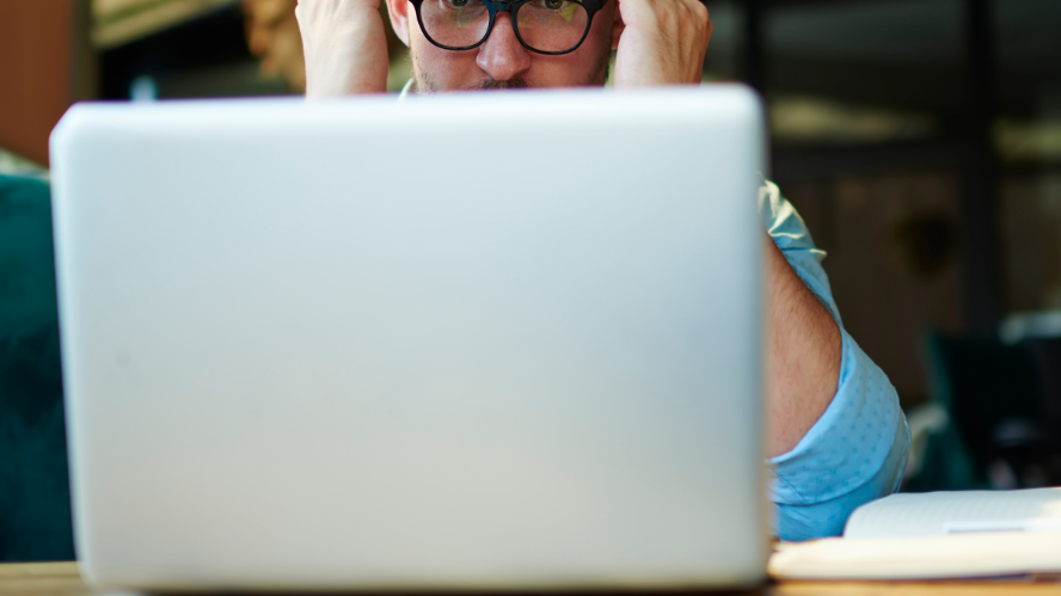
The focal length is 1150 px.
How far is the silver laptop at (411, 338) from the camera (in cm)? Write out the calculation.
Endpoints: (60, 338), (762, 338)
Actual size ≈ 32.2 cm
Size in pixels = 762 - 60 = 702 px
Depth = focal length * actual size / size in pixels = 1150 * 32.2 / 702 = 52.7 cm
